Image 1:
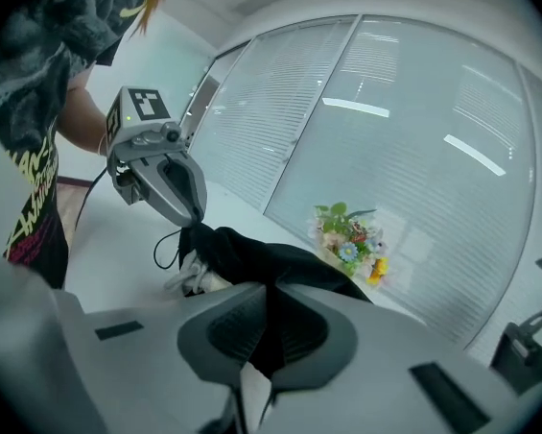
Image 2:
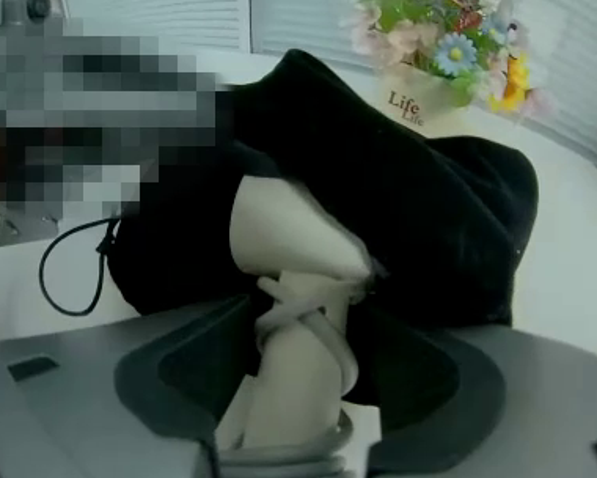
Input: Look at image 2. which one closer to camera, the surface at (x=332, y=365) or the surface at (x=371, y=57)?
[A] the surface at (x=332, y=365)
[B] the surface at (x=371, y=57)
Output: [A] the surface at (x=332, y=365)
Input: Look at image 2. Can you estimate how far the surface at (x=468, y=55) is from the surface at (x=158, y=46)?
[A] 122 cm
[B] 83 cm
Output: [B] 83 cm
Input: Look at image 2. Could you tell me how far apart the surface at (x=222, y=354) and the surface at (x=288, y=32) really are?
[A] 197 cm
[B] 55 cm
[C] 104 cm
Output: [B] 55 cm
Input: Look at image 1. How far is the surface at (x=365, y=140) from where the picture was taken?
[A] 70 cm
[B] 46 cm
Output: [B] 46 cm
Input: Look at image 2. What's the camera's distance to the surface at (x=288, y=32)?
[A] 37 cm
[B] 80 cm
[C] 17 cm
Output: [A] 37 cm
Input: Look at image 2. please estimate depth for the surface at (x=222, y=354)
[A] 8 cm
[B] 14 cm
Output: [A] 8 cm
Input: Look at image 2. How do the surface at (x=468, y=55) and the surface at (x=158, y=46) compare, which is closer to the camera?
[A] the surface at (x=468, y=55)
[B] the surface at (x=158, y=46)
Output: [A] the surface at (x=468, y=55)
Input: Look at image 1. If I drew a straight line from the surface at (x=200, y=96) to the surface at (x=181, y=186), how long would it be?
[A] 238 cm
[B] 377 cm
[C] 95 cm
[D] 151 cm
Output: [A] 238 cm
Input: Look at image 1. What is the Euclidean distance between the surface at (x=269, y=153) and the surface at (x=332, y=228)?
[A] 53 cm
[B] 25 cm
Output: [A] 53 cm
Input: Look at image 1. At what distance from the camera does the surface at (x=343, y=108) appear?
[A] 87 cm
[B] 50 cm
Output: [B] 50 cm
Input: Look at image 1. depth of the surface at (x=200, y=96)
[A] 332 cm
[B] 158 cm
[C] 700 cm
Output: [B] 158 cm
